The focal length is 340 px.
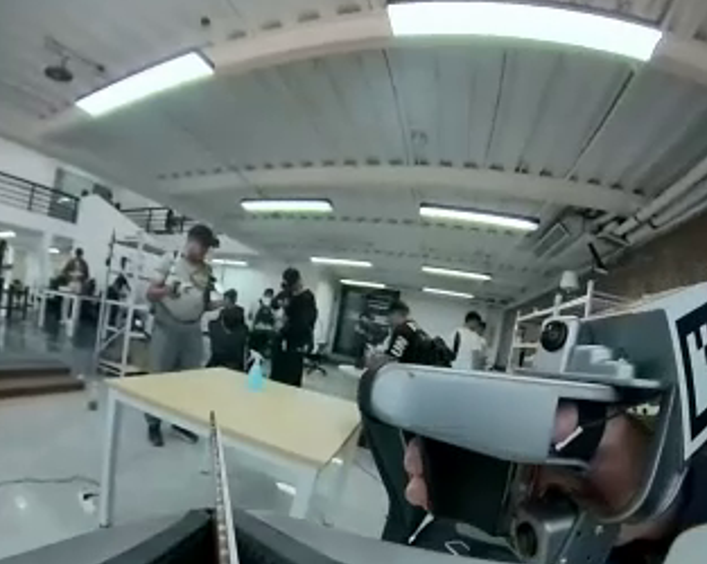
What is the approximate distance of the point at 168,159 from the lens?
141.25 inches

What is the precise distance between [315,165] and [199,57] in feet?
7.236

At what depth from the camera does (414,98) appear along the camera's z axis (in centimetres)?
256.4

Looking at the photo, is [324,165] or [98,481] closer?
[98,481]

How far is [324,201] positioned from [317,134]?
94.5 centimetres

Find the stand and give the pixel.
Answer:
(217, 517)

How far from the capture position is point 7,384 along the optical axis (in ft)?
6.002

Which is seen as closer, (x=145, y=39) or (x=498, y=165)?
(x=145, y=39)

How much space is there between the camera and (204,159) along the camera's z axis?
11.990 feet

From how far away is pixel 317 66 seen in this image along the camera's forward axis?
2265mm

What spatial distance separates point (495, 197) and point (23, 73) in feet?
14.451

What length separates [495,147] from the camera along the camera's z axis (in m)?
3.066

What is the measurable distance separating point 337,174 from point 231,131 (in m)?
1.209

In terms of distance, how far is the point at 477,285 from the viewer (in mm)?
6045

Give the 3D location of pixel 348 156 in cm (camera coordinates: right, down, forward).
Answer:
(-0.1, -125.9, 355.8)

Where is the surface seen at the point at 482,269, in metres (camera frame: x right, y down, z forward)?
(2.050, -0.225, 5.809)

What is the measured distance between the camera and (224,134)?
3.124 meters
